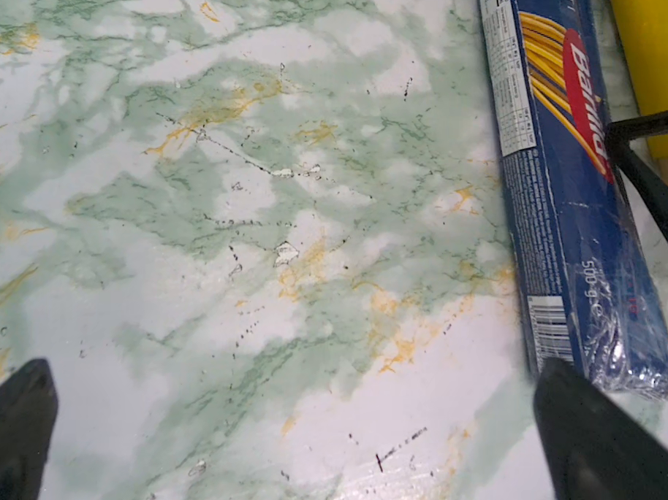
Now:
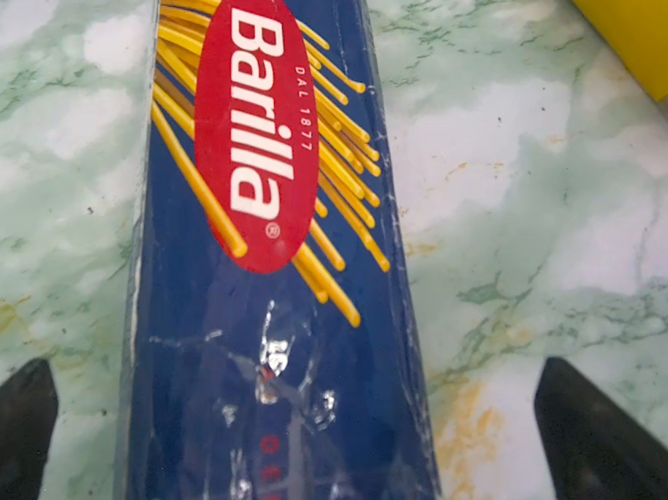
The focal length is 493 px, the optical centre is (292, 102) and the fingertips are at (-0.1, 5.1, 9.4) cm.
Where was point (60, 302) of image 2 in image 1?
[352, 135]
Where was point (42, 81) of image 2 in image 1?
out of view
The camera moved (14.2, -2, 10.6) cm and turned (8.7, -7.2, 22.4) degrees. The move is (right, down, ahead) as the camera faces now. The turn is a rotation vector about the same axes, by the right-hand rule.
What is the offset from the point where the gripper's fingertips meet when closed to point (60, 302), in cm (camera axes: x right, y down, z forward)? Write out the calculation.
Same point in image 1: (352, 135)
Lens distortion: small
Without the rotation = (352, 135) rotated by (-8.7, 7.2, -22.4) degrees = (440, 172)
Disparity in x = 440 − 60 = 380 px
Pixels from centre = 440 − 292 = 148 px
Depth = (focal length × move right − pixels from centre × move ahead) / disparity = (493 × 14.2 − 148 × 10.6) / 380 = (7000.6 − 1568.8) / 380 = 5431.8 / 380 = 14.3 cm
Right of the camera ≈ -6.8 cm
Down from the camera ≈ 5.5 cm
Offset = (right, down, depth) − fingertips = (-6.8, 5.5, 14.3) − (-0.1, 5.1, 9.4) = (-6.7, 0.4, 4.9) cm
Is that point where the fingertips would close? no
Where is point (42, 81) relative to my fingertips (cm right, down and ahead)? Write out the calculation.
Same point in image 1: out of view, so can't triangulate
Depth ≈ 18.1 cm
Right of the camera = (x − centre x) × depth / focal length = (42 − 292) × 18.1 / 493 = -9.2 cm
Down from the camera = (y − centre y) × depth / focal length = (81 − 102) × 18.1 / 493 = -0.8 cm
Offset = (right, down, depth) − fingertips = (-9.2, -0.8, 18.1) − (-0.1, 5.1, 9.4) = (-9.1, -5.9, 8.7) cm
Is that point where the fingertips would close? no
